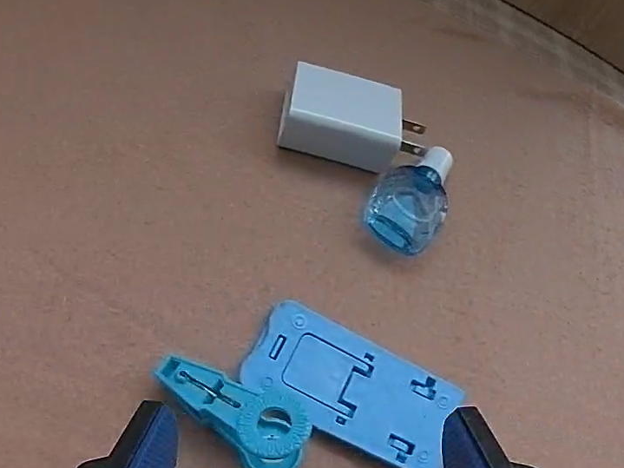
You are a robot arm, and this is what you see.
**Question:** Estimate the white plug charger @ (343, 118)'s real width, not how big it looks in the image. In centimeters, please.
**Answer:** 5.0

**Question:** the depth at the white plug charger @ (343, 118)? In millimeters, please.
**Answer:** 203

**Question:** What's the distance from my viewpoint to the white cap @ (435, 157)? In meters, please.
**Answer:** 0.224

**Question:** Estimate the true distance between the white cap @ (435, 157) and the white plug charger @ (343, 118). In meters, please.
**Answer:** 0.048

